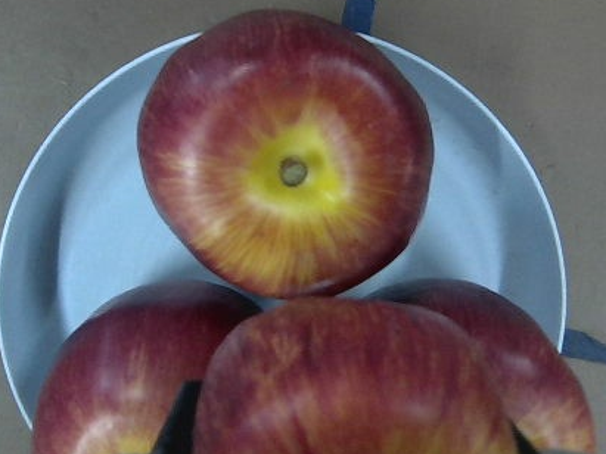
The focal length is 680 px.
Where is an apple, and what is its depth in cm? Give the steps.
Pixel: (286, 137)
Edge pixels: (188, 43), (387, 263)
Size in the image = sqrt((387 - 188)^2 + (263 - 43)^2) = 297 px
Actual size: about 7.3 cm
Distance = focal length * actual size / size in the image = 680 * 7.3 / 297 = 16.7 cm
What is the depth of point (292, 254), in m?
0.161
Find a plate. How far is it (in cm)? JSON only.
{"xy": [84, 239], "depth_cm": 23.1}
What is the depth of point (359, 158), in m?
0.159
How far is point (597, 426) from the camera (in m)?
0.243
